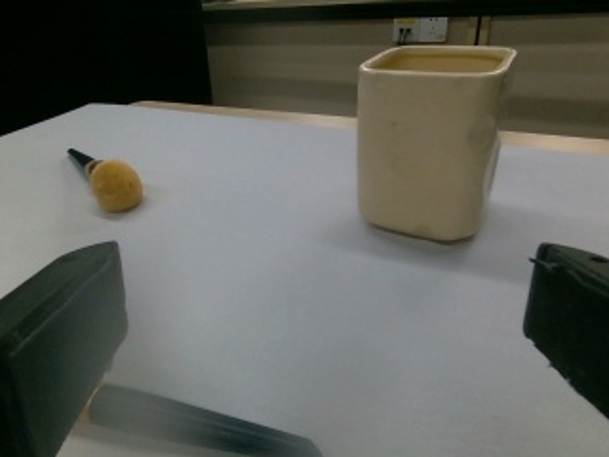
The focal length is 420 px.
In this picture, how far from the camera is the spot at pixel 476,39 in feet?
4.4 ft

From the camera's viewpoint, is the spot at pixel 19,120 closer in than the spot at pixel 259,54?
Yes

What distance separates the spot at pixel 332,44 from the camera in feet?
5.0 ft

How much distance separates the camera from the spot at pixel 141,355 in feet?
0.7 ft

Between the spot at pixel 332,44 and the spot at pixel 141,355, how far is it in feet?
4.9 ft

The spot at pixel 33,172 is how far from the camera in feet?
1.4 ft

